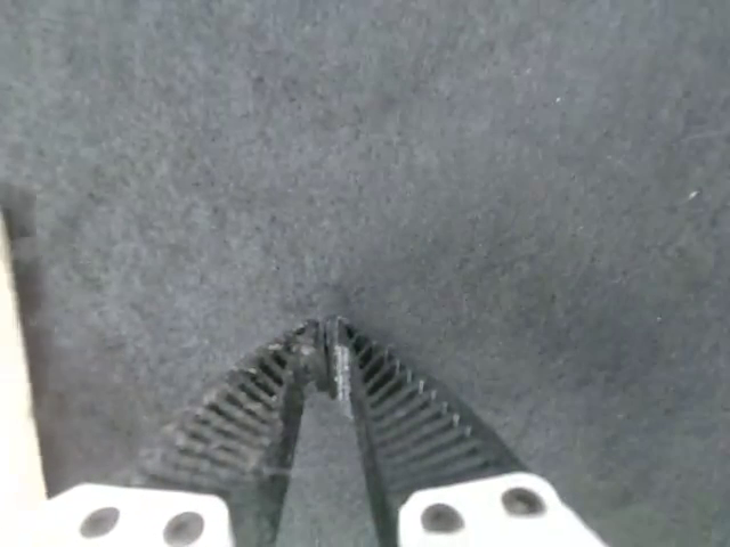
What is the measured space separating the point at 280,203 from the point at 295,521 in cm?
9.6

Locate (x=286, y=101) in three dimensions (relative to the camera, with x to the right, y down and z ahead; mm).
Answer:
(-16, -38, 119)

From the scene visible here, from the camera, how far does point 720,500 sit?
0.499ft

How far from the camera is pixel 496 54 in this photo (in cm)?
11.6

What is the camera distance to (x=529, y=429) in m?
0.143

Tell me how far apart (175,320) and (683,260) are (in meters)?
0.130

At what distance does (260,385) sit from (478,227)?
63 millimetres

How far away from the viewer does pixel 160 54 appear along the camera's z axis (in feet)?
0.380

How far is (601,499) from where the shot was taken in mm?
152

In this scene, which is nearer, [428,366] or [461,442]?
[461,442]

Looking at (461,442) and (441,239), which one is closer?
(461,442)

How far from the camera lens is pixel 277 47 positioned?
0.384 feet

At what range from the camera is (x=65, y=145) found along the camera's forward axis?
121mm

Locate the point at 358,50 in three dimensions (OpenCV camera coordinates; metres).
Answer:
(0.000, -0.048, 0.116)

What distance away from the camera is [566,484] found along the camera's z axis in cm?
15.0

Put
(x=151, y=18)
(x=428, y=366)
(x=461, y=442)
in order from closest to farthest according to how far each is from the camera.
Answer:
(x=461, y=442), (x=151, y=18), (x=428, y=366)

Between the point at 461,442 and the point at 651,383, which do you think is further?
the point at 651,383

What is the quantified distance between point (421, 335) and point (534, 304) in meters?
0.029

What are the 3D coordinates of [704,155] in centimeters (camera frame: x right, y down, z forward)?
(8.3, -2.7, 12.4)

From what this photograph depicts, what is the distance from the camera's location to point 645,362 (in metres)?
0.139

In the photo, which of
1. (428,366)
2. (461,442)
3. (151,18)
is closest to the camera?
(461,442)

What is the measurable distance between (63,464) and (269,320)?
7.8 centimetres

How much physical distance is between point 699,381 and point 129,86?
0.163 meters
